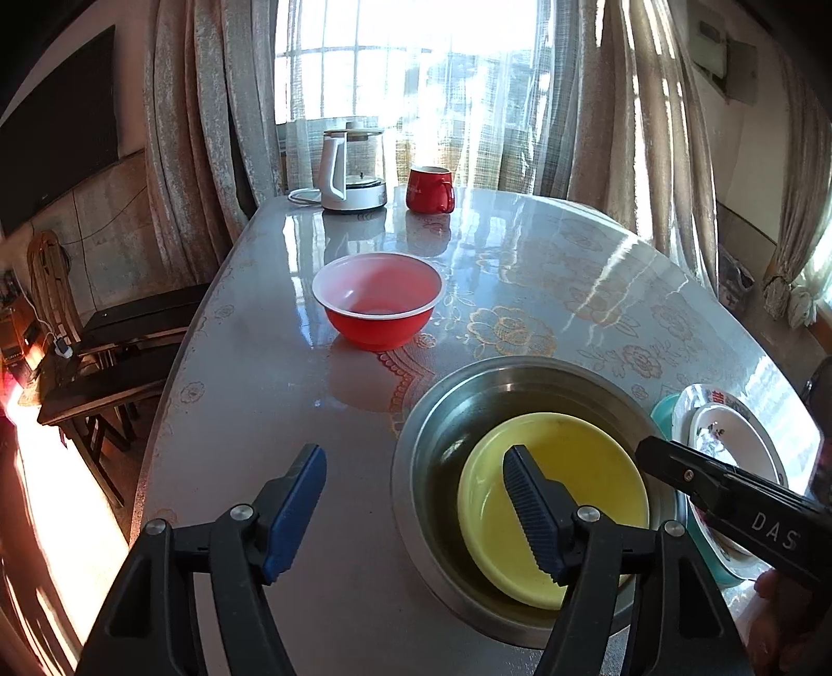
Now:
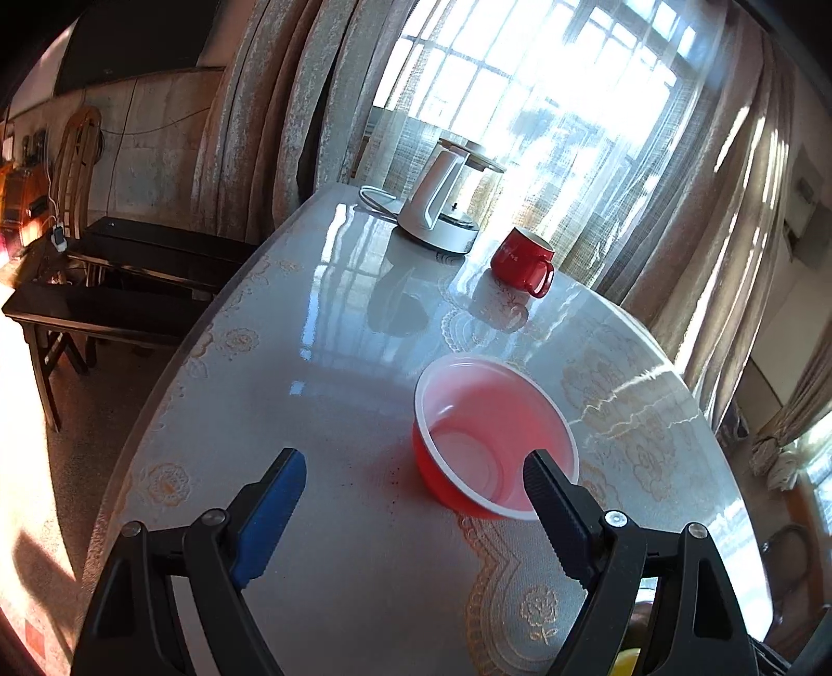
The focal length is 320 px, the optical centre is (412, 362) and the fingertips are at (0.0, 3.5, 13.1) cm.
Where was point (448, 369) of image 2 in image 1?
[339, 268]
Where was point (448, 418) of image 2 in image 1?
[360, 302]
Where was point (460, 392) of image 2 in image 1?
[361, 281]
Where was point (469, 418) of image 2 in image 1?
[378, 298]
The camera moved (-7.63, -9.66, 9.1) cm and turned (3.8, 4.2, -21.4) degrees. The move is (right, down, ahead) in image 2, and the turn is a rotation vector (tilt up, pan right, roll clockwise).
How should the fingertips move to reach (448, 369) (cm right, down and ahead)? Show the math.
In image 1: (339, 268)
Lens distortion: too large to triangulate
Estimated depth ≈ 19.9 cm
Right of the camera = (x − centre x) × depth ÷ focal length = (448 − 412) × 19.9 ÷ 320 = 2.2 cm
Down from the camera = (y − centre y) × depth ÷ focal length = (369 − 362) × 19.9 ÷ 320 = 0.4 cm
Offset = (right, down, depth) − fingertips = (2.2, 0.4, 19.9) − (0.0, 3.5, 13.1) = (2.2, -3.1, 6.8) cm
Is that point where the fingertips would close? no
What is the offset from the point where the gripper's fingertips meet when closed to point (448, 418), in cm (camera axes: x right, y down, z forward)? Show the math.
In image 1: (360, 302)
Lens distortion: small
With the camera's turn undone = (360, 302) rotated by (-3.8, -4.2, 21.4) degrees = (359, 304)
Shift in y = 304 − 418 = -114 px
Pixels from centre = 304 − 362 = -58 px
Depth = (focal length × move down − pixels from centre × move ahead) ÷ shift = (320 × (-9.66) − (-58) × 9.1) ÷ (-114) = (-3091.2 − (-527.8)) ÷ (-114) = -2563.4 ÷ (-114) = 22.5 cm
Right of the camera = (x − centre x) × depth ÷ focal length = (448 − 412) × 22.5 ÷ 320 = 2.5 cm
Down from the camera = (y − centre y) × depth ÷ focal length = (418 − 362) × 22.5 ÷ 320 = 3.9 cm
Offset = (right, down, depth) − fingertips = (2.5, 3.9, 22.5) − (0.0, 3.5, 13.1) = (2.5, 0.4, 9.4) cm
Is that point where the fingertips would close? no
